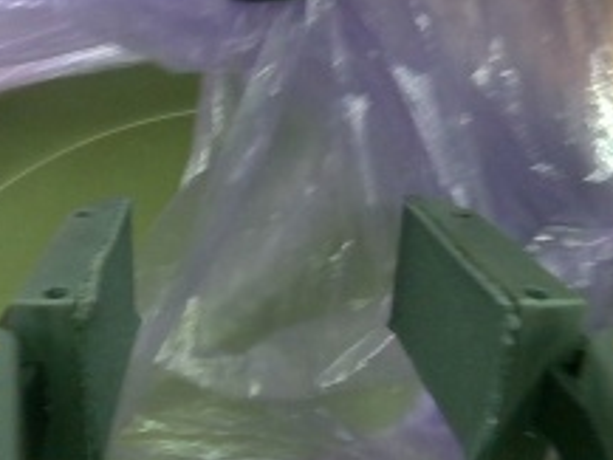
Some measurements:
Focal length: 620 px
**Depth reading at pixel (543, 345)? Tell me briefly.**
About 7.9 centimeters from the camera.

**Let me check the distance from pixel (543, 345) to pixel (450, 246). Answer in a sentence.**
It comes to 1.9 centimeters.

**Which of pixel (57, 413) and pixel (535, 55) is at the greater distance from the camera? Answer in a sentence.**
The more distant is pixel (535, 55).

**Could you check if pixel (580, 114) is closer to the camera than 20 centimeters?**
Yes

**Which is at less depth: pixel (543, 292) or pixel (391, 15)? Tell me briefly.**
Pixel (543, 292), I think.

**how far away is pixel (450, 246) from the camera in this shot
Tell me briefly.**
Depth: 9.2 centimeters.

